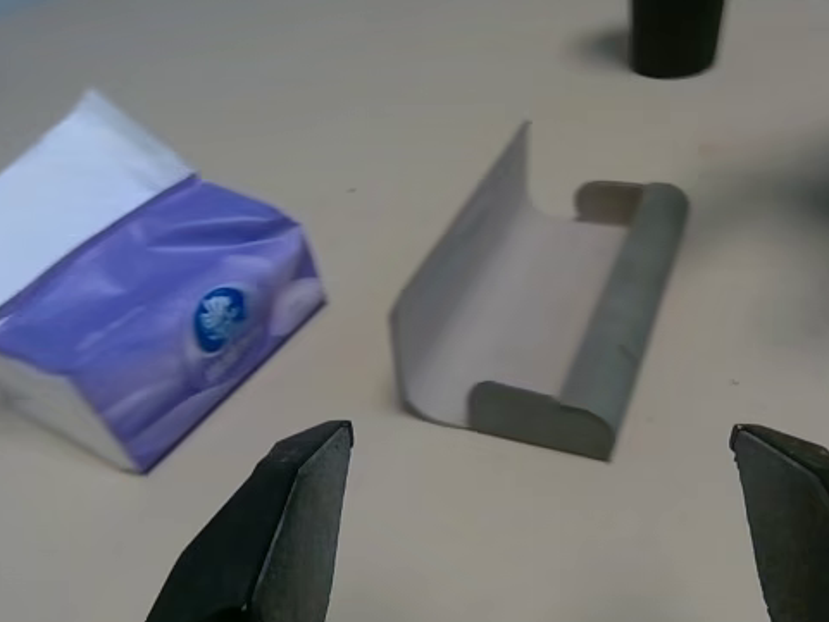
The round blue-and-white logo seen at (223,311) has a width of 1.0 in.
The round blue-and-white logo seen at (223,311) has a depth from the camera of 10.4 in.
